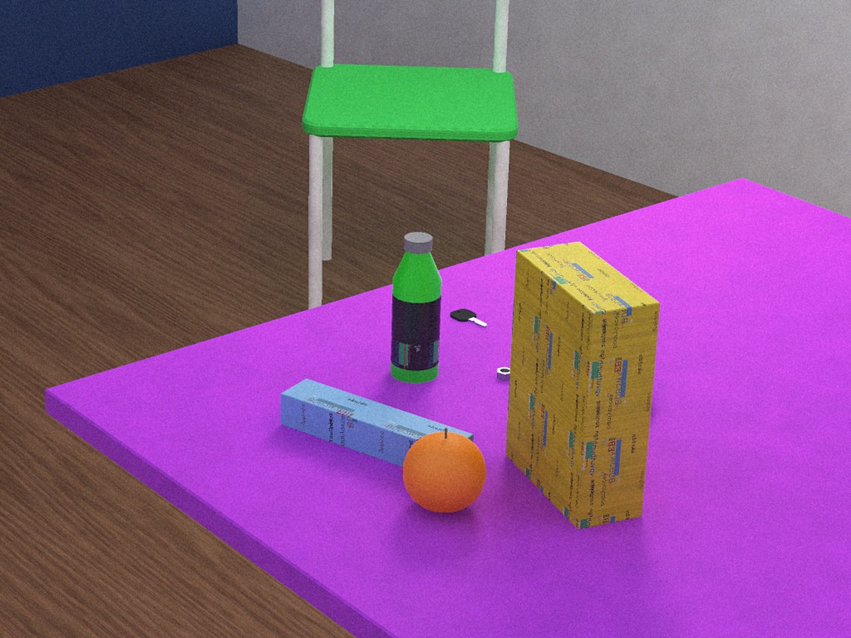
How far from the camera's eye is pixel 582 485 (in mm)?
1775

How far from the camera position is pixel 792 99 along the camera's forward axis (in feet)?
14.763

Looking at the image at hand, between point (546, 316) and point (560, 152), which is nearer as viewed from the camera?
point (546, 316)

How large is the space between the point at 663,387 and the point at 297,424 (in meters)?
0.409

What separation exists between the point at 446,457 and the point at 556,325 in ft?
0.524

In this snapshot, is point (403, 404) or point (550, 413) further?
point (403, 404)

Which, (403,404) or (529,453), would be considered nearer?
(529,453)

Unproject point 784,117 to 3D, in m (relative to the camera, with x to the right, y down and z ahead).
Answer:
(0.851, -0.478, 4.532)

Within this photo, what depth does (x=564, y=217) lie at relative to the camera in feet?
15.361

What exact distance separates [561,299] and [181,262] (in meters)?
2.690

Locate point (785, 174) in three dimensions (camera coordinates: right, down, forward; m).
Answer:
(0.863, -0.347, 4.573)

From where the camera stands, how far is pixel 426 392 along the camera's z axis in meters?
2.047

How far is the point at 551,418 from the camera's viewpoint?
5.945 ft

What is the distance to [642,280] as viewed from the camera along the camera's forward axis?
2.344 metres

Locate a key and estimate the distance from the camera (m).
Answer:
(466,316), 2.222 m

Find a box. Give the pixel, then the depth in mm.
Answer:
(581,382), 1743 mm

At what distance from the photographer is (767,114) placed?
456.4cm

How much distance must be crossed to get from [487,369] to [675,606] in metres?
0.491

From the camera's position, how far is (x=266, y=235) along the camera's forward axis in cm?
451.8
